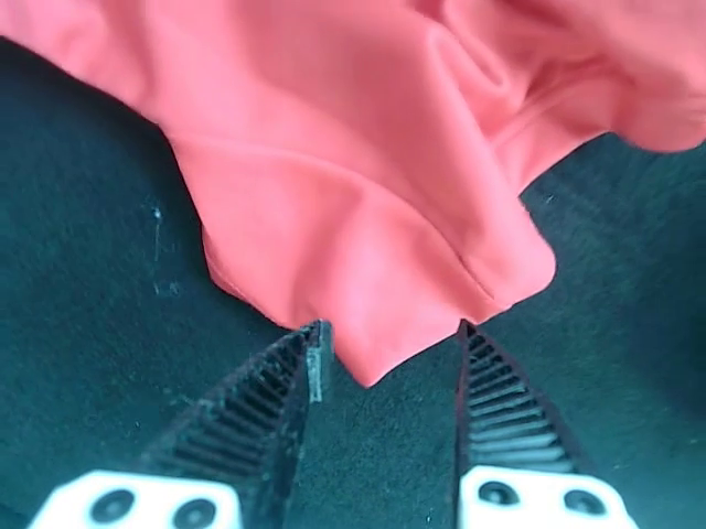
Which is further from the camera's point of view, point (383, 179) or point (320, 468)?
point (320, 468)

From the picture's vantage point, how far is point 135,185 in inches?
7.96

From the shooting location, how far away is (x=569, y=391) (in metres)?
0.225

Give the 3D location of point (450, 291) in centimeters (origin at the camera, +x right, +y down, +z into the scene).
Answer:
(3.9, 1.3, 19.0)

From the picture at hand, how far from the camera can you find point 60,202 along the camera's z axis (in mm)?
203

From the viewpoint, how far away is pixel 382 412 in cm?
22.4

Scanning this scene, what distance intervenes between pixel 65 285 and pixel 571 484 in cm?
20.2

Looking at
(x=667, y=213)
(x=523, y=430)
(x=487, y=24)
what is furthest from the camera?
(x=667, y=213)

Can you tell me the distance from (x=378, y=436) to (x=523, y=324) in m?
0.081

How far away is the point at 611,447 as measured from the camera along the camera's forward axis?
23.1 centimetres

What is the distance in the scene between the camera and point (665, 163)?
0.207 metres

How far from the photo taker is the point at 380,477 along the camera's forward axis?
0.755 ft

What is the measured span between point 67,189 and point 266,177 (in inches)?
3.29

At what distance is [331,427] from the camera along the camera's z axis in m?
0.225

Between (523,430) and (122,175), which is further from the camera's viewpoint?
(122,175)

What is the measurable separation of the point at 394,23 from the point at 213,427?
0.450ft

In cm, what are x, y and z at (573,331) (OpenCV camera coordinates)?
(9.8, 3.2, 21.9)

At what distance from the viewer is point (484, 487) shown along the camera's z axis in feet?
0.253

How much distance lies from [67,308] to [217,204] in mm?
84

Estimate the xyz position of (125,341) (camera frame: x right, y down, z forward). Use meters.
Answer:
(-0.095, 0.036, 0.214)

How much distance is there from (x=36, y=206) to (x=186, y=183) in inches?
2.66

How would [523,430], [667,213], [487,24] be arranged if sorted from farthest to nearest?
1. [667,213]
2. [487,24]
3. [523,430]
